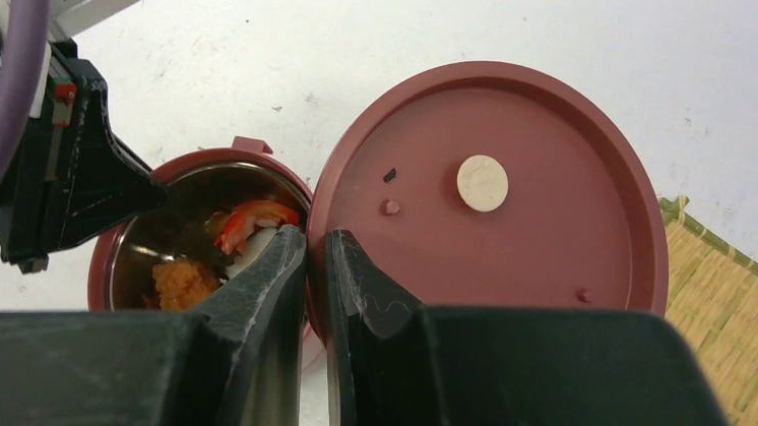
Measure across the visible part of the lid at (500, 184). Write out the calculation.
Actual span ≈ 12.4 cm
Edges: (319, 179), (652, 189)
Span in the image = √((652 − 319)² + (189 − 179)²) = 333 px
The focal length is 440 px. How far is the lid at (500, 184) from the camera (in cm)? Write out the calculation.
Distance from the camera = focal length × actual span / span in the image = 440 × 12.4 / 333 = 16.4 cm
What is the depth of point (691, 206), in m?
0.37
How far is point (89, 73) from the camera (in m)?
0.18
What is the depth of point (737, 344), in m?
0.32
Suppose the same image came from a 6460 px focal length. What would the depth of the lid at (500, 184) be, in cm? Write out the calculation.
Distance from the camera = focal length × actual span / span in the image = 6460 × 12.4 / 333 = 240.6 cm
